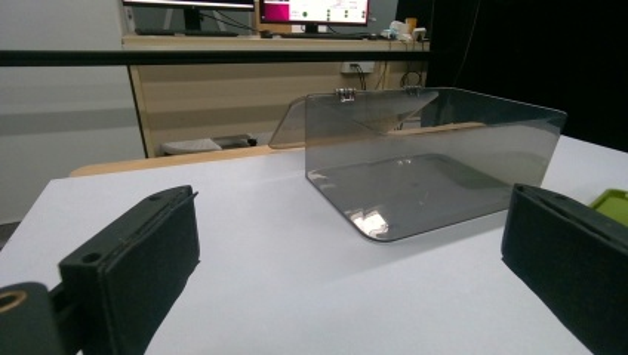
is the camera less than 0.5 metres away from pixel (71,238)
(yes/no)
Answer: yes
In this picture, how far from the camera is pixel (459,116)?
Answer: 0.43 metres
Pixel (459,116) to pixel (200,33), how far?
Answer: 1.37 metres
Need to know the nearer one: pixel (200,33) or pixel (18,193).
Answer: pixel (18,193)
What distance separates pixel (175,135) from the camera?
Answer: 1.40 metres
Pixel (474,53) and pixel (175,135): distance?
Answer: 1.36 metres
